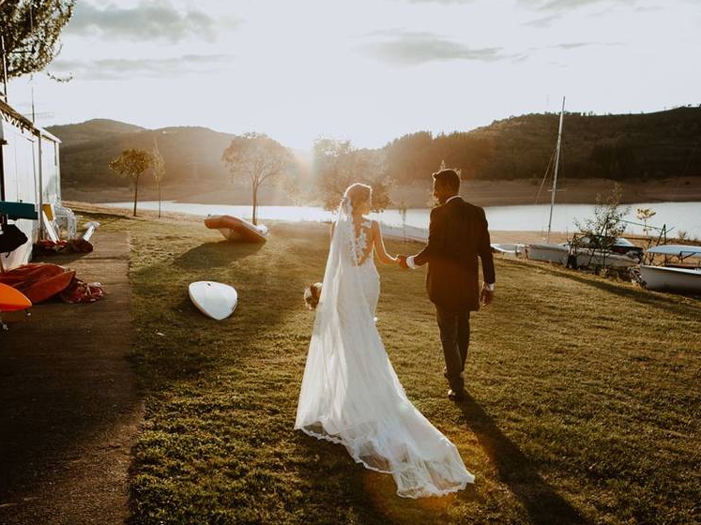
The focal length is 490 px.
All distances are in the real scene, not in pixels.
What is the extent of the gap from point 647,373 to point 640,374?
0.16 metres

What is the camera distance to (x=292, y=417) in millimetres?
5064

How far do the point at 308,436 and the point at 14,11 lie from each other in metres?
19.8

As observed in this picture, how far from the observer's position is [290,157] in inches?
1426

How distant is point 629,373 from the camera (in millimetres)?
7177

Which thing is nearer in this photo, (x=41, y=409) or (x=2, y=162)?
(x=41, y=409)

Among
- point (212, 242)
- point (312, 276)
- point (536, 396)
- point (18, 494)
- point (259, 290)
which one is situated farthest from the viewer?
point (212, 242)

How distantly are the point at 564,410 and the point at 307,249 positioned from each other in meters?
13.9

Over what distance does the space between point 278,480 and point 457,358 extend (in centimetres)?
252

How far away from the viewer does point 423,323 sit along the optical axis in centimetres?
943

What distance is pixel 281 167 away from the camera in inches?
1404

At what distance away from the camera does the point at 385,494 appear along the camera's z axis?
3880 mm

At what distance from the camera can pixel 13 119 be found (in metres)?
12.0

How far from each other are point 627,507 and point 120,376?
5221 millimetres

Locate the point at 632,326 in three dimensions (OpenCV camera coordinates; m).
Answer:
(5.81, 1.32, 10.12)

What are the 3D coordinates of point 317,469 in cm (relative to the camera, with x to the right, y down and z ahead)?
(-28, 174, 417)

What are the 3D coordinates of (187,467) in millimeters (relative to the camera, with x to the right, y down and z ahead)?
(-1309, 1641, 3987)

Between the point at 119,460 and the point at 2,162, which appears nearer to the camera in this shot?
the point at 119,460

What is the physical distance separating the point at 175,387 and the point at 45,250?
35.1 ft

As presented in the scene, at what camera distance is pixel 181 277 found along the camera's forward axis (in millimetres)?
11349

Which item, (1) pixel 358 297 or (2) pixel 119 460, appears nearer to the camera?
(2) pixel 119 460

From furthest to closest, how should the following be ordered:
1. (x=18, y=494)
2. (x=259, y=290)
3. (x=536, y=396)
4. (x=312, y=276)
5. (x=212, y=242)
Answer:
(x=212, y=242), (x=312, y=276), (x=259, y=290), (x=536, y=396), (x=18, y=494)

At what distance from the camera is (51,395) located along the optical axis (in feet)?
16.9
